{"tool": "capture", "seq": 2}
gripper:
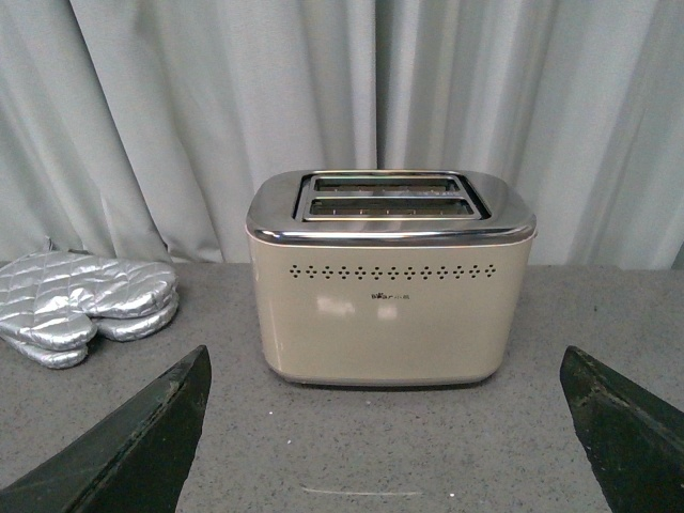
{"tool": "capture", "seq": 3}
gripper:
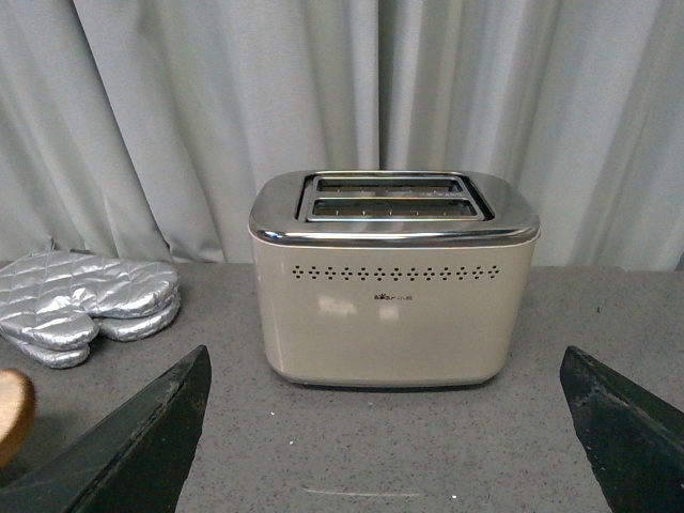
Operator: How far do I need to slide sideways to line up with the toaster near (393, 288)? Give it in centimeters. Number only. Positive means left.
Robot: -3.4
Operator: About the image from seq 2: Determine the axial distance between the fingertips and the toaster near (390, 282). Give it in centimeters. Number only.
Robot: 22.3
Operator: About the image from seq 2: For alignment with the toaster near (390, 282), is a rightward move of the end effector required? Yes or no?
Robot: yes
